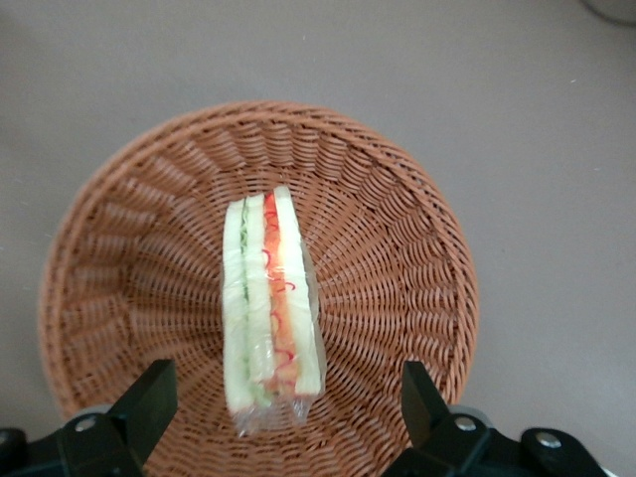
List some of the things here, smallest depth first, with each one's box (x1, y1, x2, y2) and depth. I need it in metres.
wrapped sandwich: [223, 186, 326, 434], 0.189 m
brown wicker basket: [40, 102, 478, 477], 0.291 m

